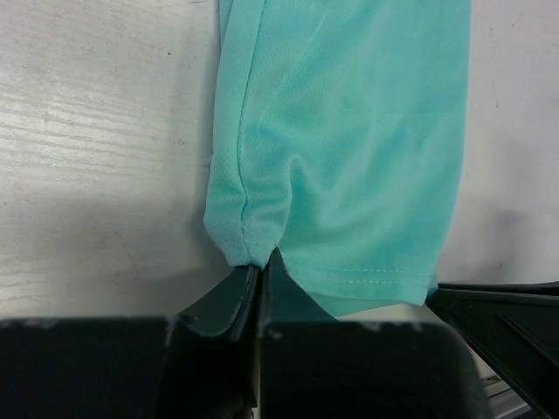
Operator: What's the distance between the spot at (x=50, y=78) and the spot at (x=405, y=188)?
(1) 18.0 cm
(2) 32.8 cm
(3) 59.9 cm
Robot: 1
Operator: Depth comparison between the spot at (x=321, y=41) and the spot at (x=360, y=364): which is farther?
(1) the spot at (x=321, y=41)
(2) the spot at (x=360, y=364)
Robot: 1
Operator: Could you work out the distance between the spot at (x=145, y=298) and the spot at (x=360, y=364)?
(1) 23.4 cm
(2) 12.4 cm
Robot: 2
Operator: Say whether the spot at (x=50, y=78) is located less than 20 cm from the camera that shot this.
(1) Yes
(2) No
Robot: 1
